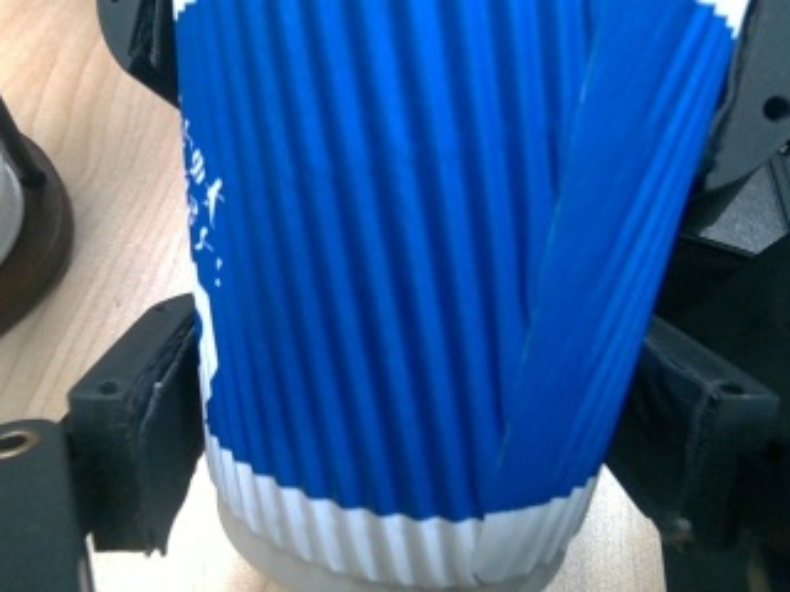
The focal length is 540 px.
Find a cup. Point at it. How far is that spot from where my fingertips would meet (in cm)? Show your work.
Where the fingertips would meet: at (382, 331), depth ~ 11.4 cm
Cup: at (393, 275), depth ~ 5.1 cm
Ahead = object depth - fingertip depth = 5.1 - 11.4 = -6.3 cm
Right of the fingertips ~ -0.4 cm
Down from the fingertips ~ -0.9 cm
Distance = sqrt(ahead**2 + right**2 + down**2) = sqrt((-6.3)**2 + (-0.4)**2 + (-0.9)**2) = 6.4 cm
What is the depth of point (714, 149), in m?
0.071
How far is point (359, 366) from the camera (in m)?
0.056
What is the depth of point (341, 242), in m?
0.051
